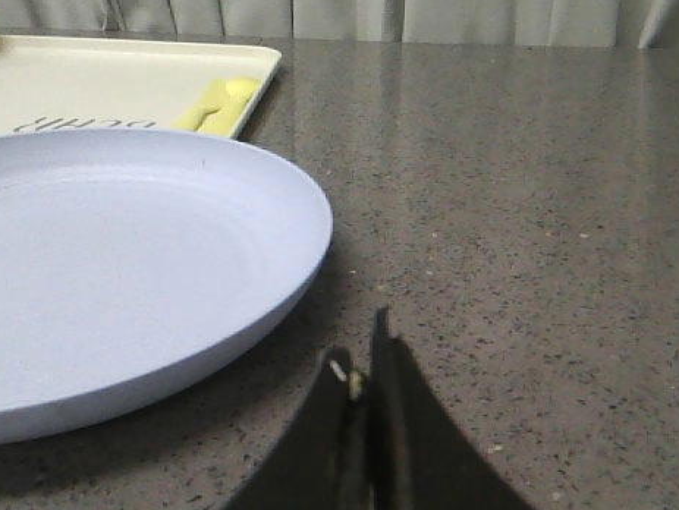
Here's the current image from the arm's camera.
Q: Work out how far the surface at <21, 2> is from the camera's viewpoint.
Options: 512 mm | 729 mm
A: 729 mm
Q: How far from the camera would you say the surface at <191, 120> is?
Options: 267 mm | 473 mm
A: 473 mm
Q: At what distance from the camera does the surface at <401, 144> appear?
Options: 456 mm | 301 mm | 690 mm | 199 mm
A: 456 mm
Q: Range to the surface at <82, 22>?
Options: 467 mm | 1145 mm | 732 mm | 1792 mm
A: 732 mm
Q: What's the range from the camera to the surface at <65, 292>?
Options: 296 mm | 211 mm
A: 296 mm
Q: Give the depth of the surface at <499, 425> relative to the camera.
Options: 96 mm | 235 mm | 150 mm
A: 235 mm
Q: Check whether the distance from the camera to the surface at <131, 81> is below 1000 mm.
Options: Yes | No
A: Yes
